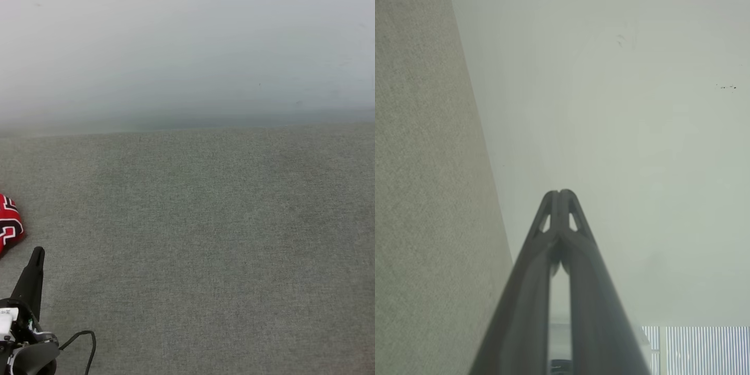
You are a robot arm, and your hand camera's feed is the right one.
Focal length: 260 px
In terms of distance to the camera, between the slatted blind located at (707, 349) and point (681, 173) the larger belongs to the slatted blind located at (707, 349).
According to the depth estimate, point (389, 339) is 7.1 inches from the camera.
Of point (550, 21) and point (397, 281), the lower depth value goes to point (397, 281).
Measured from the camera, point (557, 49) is 20.1 inches away.
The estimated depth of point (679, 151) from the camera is 24.7 inches.
